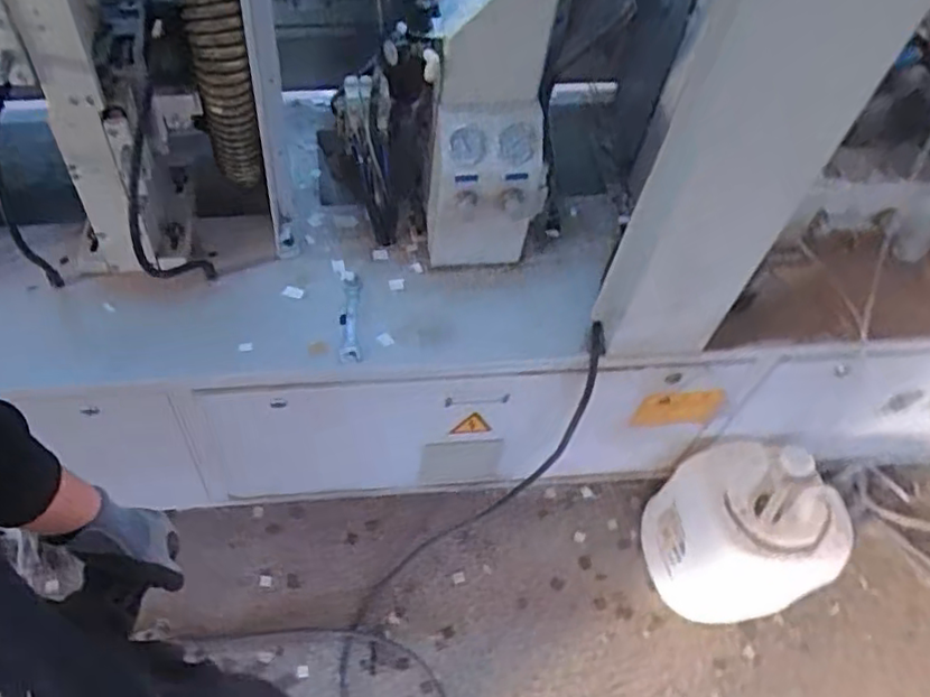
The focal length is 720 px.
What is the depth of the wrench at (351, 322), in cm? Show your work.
Opposite edges: (352, 272), (351, 361)
Actual size across the line of sight ≈ 14.7 cm
Apparent size = sqrt((352 - 351)^2 + (361 - 272)^2) = 89 px
Distance = focal length * actual size / apparent size = 720 * 14.7 / 89 = 118.9 cm
